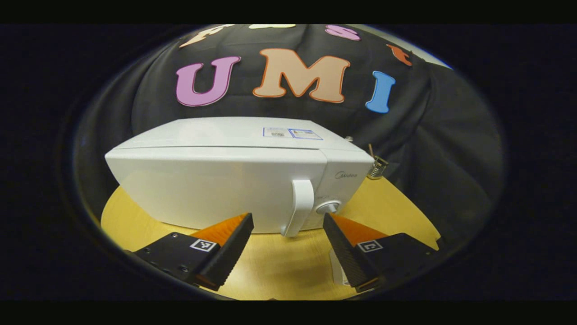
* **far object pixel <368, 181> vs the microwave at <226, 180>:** pixel <368, 181>
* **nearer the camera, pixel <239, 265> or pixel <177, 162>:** pixel <177, 162>
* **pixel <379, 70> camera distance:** 39.5 cm
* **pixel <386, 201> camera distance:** 43.4 cm
